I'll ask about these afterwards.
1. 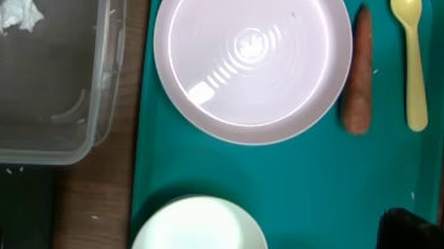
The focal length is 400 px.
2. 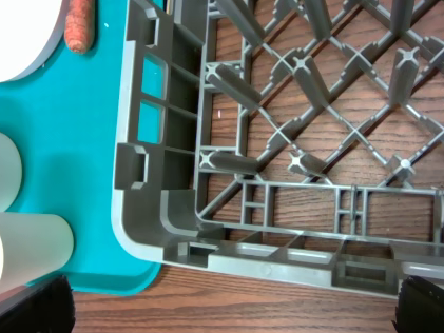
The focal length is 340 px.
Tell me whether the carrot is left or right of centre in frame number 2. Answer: left
